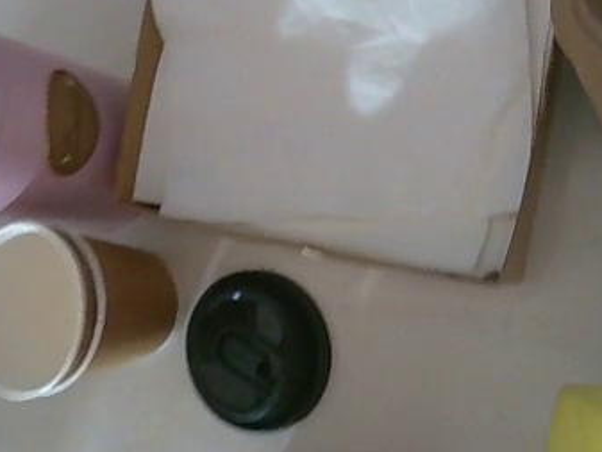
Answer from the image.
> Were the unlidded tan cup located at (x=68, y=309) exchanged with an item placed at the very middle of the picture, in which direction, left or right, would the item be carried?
left
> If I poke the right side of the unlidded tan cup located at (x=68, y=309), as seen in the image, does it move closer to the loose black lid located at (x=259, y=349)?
no
